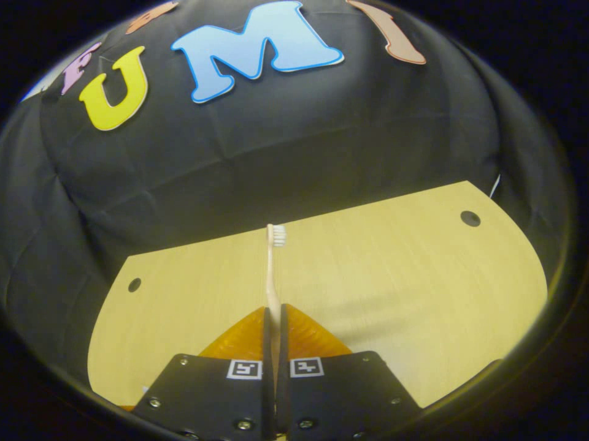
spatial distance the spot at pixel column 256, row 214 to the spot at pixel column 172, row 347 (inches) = 16
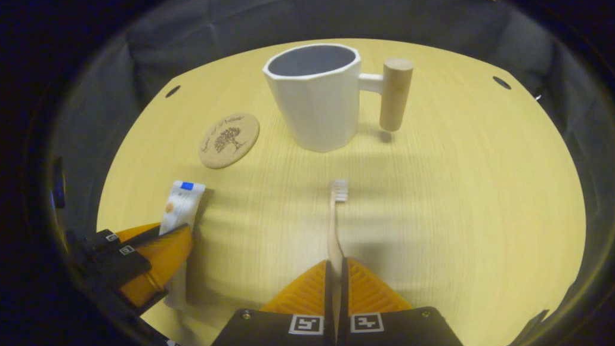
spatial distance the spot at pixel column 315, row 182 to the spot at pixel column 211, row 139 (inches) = 6
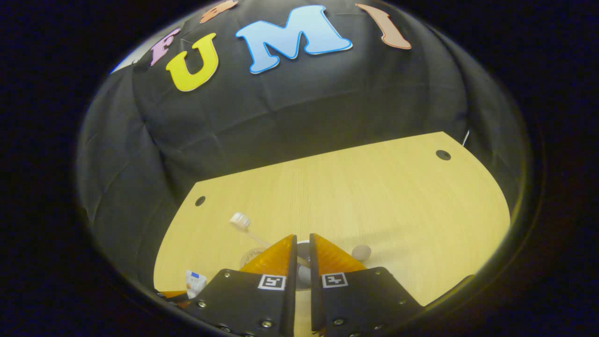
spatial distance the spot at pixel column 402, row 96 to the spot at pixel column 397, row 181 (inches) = 15
